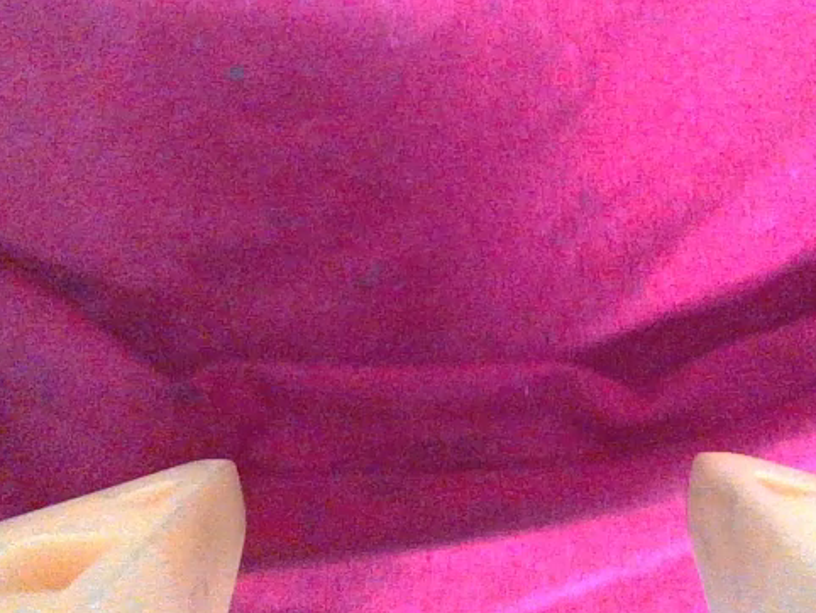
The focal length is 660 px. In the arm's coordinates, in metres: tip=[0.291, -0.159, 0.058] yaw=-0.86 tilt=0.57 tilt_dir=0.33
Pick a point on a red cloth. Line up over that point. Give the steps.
Red cloth: pixel (456, 185)
Where the gripper would land: (417, 429)
Offset right in the image ≈ 0.009 m
Offset up in the image ≈ 0.050 m
Image right, in the arm's axes = (cos(yaw), sin(yaw)) = (cos(-0.86), sin(-0.86)) = (0.652, -0.758)
Image up, in the arm's axes = (-sin(yaw), cos(yaw)) = (0.758, 0.652)
Move = offset right × image right + offset up × image up = 0.009 × (0.652, -0.758) + 0.050 × (0.758, 0.652) = (0.044, 0.026) m
Target = tip + move = (0.291, -0.159) + (0.044, 0.026) = (0.335, -0.133) m
Distance to move = √(0.044² + 0.026²) = 0.051 m
Lined up already (within 0.02 m)? 0.051 ≥ 0.02, so no
